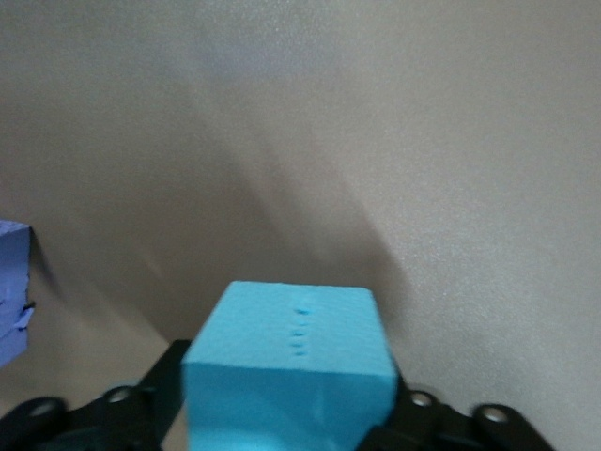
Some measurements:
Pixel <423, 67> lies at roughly 13.3 cm from the camera.
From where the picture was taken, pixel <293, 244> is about 15.2 cm away.
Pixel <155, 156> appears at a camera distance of 14.6 cm.
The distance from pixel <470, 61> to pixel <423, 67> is 1.7 cm.
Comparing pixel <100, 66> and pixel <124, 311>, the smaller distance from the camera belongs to pixel <100, 66>.
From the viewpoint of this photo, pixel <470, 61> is 13.2 cm away.
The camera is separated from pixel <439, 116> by 13.7 cm.
